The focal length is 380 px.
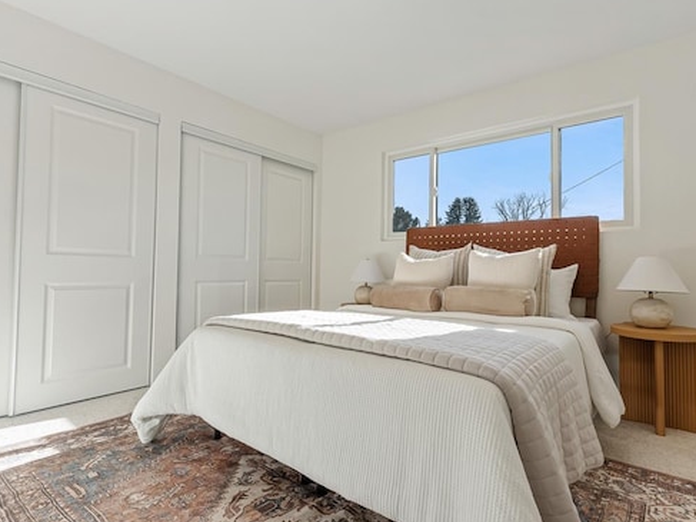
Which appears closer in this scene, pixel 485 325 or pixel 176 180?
pixel 485 325

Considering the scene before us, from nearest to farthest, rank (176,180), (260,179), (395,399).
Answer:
(395,399) → (176,180) → (260,179)

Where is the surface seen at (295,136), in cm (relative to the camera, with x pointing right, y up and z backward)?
(-55, 132, -405)

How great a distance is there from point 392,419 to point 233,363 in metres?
0.80

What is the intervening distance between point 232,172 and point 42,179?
1.41m

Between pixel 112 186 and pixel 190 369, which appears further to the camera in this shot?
pixel 112 186

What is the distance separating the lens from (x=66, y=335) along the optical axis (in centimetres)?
249

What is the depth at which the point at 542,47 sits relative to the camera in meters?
2.53

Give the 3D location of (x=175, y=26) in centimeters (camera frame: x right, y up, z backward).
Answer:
(-109, 148, -244)

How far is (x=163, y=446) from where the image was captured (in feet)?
6.11

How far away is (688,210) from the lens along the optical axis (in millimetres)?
2319

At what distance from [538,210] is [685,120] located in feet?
3.35

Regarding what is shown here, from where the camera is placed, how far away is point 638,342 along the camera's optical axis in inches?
89.5

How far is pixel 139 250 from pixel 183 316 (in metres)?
0.65

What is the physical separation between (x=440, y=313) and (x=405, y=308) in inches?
13.3

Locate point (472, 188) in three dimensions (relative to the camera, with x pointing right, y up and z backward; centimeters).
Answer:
(112, 65, -339)

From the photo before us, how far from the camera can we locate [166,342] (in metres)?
3.00

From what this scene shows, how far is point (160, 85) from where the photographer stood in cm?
297

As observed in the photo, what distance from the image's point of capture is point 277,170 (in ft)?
13.0

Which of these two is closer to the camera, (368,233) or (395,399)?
(395,399)

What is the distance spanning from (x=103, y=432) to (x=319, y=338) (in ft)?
4.77

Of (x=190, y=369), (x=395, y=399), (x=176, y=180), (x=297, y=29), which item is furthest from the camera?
(x=176, y=180)

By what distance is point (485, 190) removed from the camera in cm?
331
